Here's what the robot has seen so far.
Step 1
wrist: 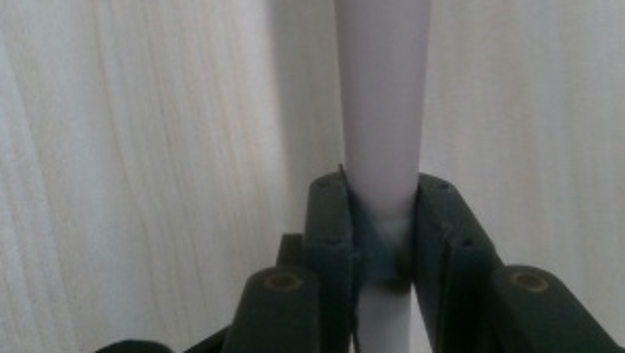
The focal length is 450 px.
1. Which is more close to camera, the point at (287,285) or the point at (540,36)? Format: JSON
{"estimate": "point at (287,285)"}
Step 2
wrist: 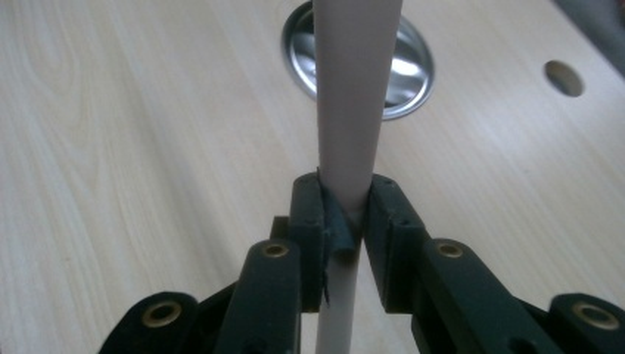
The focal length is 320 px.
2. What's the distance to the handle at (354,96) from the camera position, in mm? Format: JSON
{"estimate_mm": 69}
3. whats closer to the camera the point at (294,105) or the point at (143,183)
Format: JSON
{"estimate": "point at (143,183)"}
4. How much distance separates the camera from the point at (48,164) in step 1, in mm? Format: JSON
{"estimate_mm": 127}
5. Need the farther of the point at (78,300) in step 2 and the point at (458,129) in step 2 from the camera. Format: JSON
{"estimate": "point at (458,129) in step 2"}
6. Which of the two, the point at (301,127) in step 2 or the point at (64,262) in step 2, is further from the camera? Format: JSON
{"estimate": "point at (301,127) in step 2"}
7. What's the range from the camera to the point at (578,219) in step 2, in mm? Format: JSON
{"estimate_mm": 296}
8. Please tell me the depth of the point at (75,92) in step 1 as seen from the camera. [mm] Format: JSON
{"estimate_mm": 126}
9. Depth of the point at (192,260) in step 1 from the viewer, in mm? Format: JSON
{"estimate_mm": 134}
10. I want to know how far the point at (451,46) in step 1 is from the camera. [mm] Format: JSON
{"estimate_mm": 139}
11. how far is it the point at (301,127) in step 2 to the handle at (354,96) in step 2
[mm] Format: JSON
{"estimate_mm": 200}
